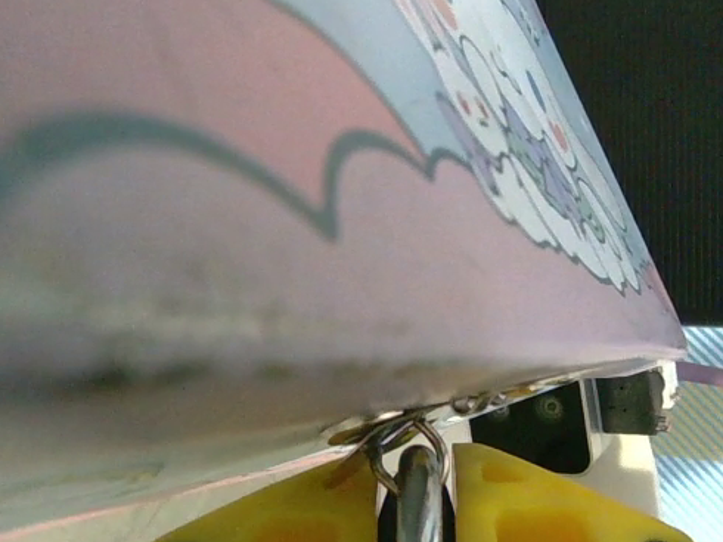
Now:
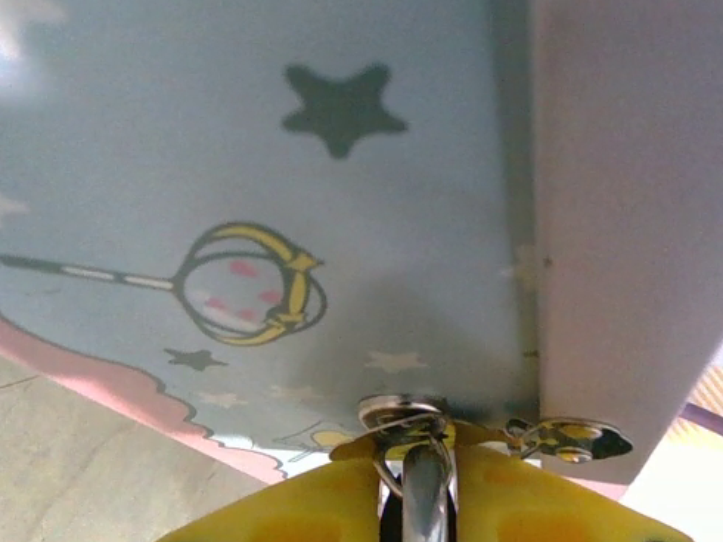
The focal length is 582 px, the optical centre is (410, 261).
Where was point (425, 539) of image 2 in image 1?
moved
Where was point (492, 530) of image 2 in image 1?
on the gripper
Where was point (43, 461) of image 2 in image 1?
out of view
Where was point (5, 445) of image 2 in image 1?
out of view
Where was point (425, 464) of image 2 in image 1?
on the gripper
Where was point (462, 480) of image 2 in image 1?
on the gripper
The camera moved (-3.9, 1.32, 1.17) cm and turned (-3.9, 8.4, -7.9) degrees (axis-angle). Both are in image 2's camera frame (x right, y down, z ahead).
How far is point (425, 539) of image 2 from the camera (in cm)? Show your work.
In image 1: it moved, so can't triangulate
Depth by eye ~ 6.0 cm
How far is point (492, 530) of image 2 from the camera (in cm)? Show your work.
In image 1: it moves with the camera, so can't triangulate
Depth by eye ~ 6.6 cm
